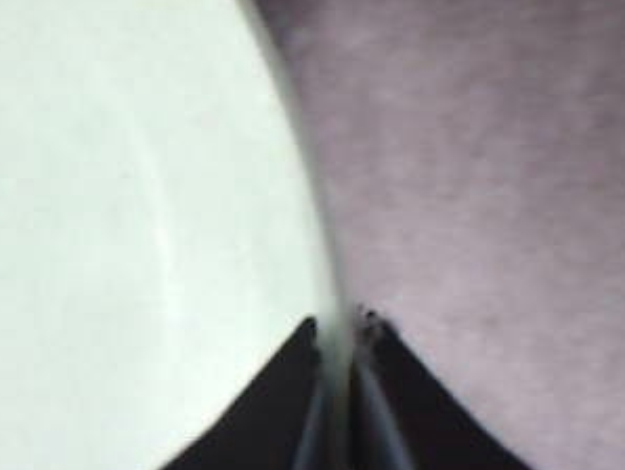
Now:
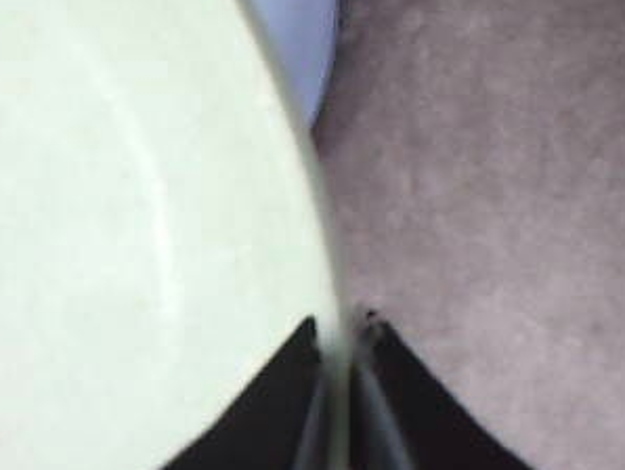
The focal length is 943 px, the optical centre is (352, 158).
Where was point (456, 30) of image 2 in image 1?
[340, 47]
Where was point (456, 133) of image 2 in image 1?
[347, 146]
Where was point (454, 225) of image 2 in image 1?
[352, 235]
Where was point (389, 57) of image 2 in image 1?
hidden
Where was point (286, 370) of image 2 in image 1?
on the gripper
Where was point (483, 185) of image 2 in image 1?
[377, 195]
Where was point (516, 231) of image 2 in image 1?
[411, 236]
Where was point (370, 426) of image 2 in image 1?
on the gripper
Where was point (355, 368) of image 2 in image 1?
on the gripper
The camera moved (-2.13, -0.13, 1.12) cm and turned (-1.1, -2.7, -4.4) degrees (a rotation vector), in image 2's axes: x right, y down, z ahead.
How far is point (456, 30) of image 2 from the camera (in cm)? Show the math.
Same point in image 1: (340, 47)
Lens distortion: small
Without the rotation = (340, 47) rotated by (1.1, 2.7, 4.4) degrees = (394, 30)
Disparity in x = 394 - 456 = -62 px
Pixels from centre = 394 - 352 = 42 px
Depth = (focal length * move right - pixels from centre * move ahead) / disparity = (943 * (-2.13) - 42 * 1.12) / (-62) = (-2008.59 - 47.04) / (-62) = -2055.63 / (-62) = 33.2 cm
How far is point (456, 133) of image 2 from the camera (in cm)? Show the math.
Same point in image 1: (347, 146)
Lens distortion: small
Without the rotation = (347, 146) rotated by (1.1, 2.7, 4.4) degrees = (393, 129)
Disparity in x = 393 - 456 = -63 px
Pixels from centre = 393 - 352 = 41 px
Depth = (focal length * move right - pixels from centre * move ahead) / disparity = (943 * (-2.13) - 41 * 1.12) / (-63) = (-2008.59 - 45.92) / (-63) = -2054.51 / (-63) = 32.6 cm
